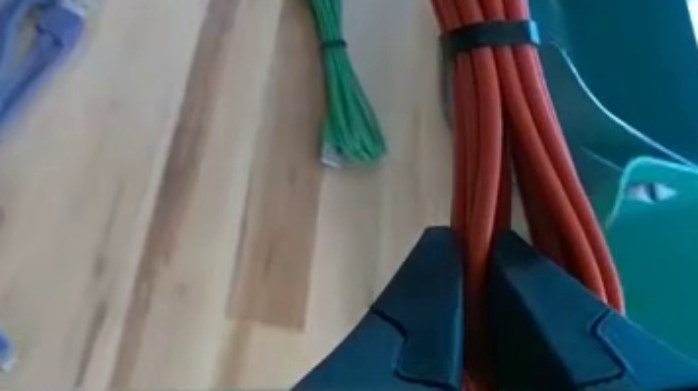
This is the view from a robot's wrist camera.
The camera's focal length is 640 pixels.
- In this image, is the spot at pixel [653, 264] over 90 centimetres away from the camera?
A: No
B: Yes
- A
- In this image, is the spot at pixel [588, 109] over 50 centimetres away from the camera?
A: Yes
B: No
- B
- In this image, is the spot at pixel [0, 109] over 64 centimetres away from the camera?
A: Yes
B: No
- B
